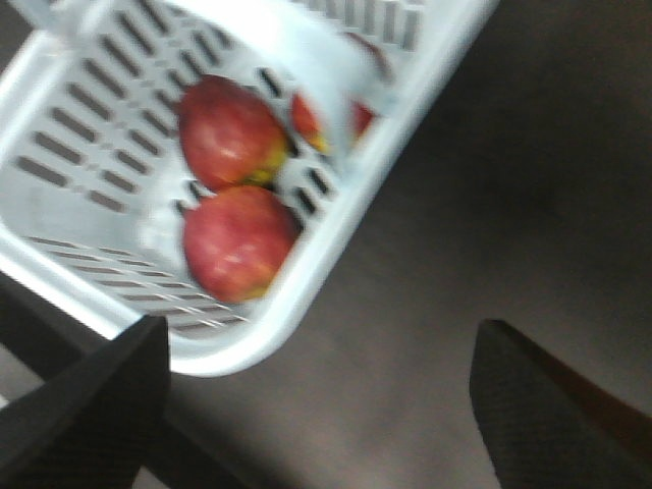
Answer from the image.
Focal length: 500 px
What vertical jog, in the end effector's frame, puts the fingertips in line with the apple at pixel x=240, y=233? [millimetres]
44 mm down

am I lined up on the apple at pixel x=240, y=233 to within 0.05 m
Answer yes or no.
no

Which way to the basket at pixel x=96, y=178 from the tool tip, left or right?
left

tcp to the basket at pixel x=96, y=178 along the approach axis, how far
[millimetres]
216 mm

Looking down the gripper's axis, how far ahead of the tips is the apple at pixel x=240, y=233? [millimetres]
190 mm

